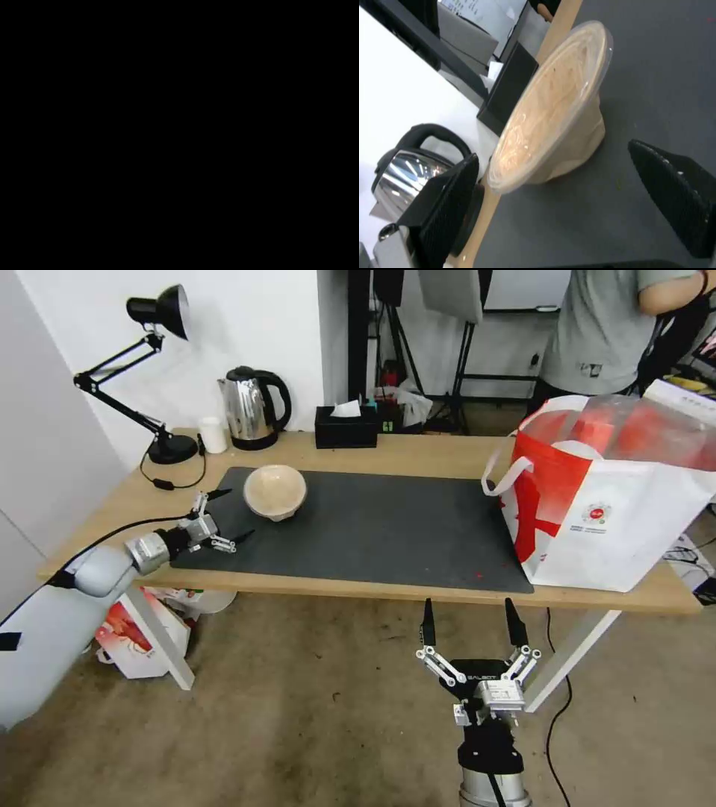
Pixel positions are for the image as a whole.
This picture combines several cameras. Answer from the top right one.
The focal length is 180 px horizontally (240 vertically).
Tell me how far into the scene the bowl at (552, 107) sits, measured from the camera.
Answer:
Around 24.7 cm.
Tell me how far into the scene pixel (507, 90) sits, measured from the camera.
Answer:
Estimated at 52.4 cm.
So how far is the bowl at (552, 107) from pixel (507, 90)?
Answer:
roughly 30.4 cm
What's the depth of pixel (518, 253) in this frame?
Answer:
Its depth is about 24.7 cm.
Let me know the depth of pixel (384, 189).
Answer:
37.9 cm.
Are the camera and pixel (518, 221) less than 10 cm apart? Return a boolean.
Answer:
False
